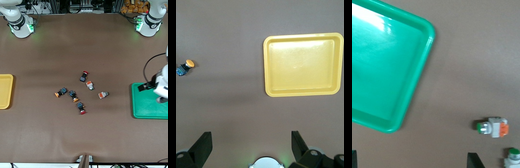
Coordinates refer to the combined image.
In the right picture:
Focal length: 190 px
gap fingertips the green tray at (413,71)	0.246m
